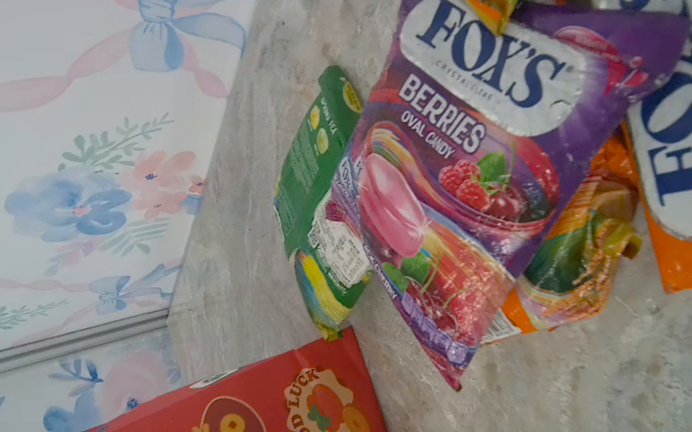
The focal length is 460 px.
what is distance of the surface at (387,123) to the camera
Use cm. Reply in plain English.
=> I'd say 21.6cm.
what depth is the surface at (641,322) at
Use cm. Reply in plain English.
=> The depth is 18.2cm.
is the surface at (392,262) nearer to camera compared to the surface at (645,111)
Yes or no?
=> no
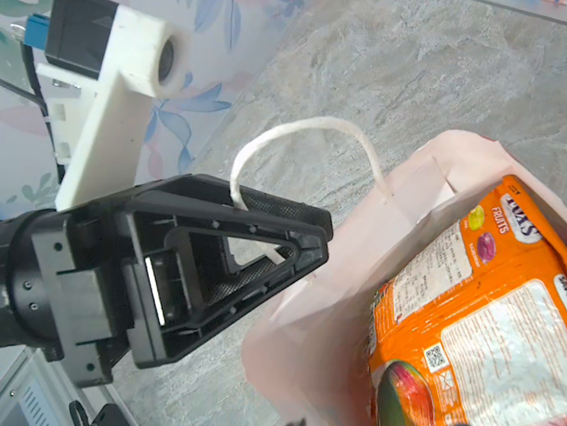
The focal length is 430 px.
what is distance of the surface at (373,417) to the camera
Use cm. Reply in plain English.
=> I'd say 25.8cm.
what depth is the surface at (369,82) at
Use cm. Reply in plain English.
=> The depth is 61.0cm.
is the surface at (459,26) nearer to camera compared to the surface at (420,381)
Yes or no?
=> no
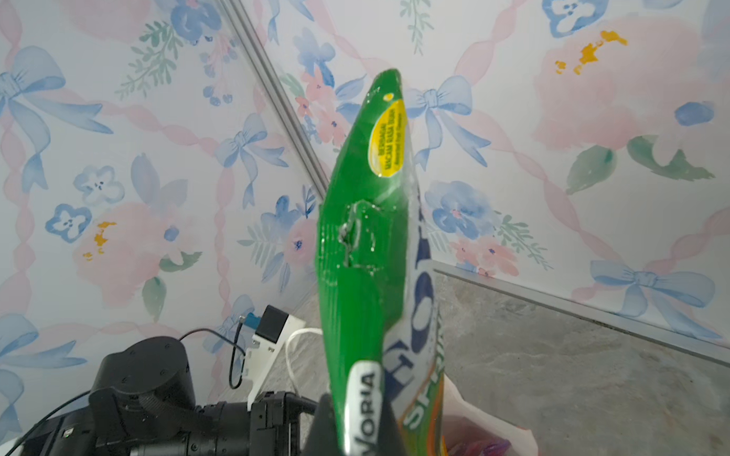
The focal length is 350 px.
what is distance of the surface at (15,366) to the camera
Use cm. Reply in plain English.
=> I'd say 57.0cm.
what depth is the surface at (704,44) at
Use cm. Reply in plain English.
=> The depth is 35.3cm.
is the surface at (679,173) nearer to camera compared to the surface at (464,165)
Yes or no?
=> yes
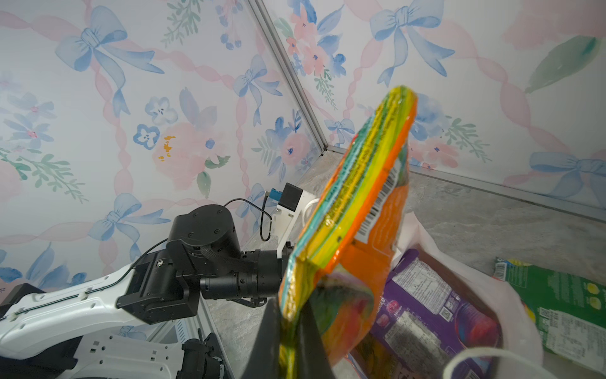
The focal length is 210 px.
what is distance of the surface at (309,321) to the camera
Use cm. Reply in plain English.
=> I'd say 7.6cm.
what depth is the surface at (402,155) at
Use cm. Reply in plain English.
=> The depth is 8.5cm.
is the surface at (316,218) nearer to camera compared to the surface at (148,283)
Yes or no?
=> yes
